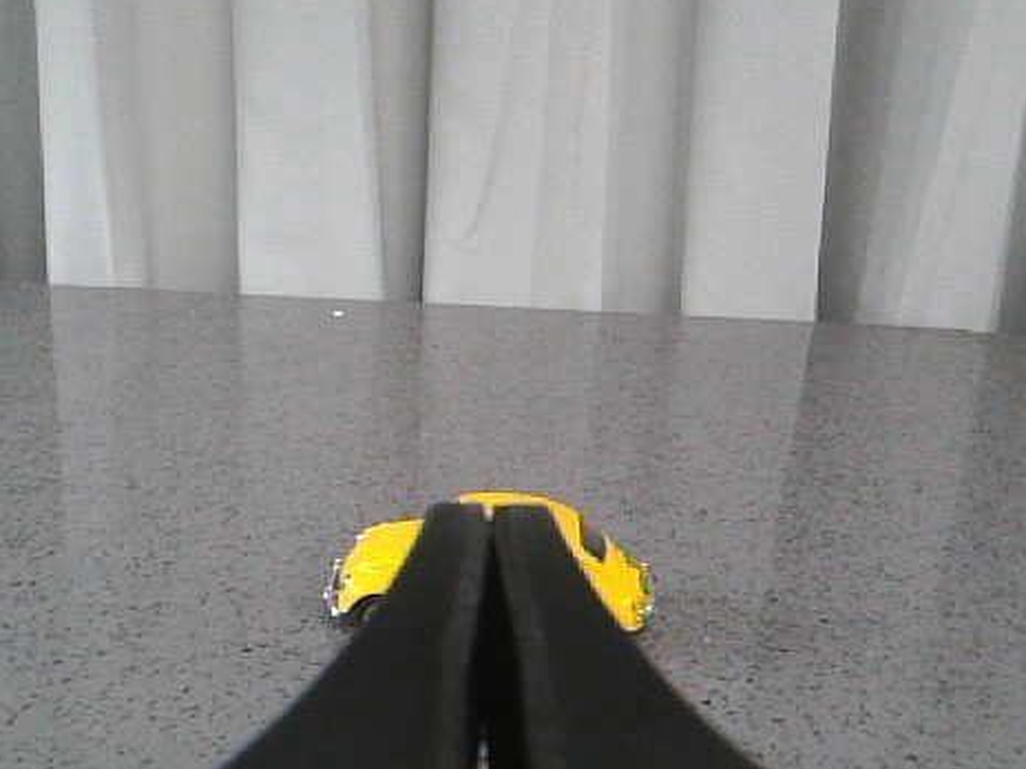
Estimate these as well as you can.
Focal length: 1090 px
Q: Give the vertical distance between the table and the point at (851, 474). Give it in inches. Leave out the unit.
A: 0.0
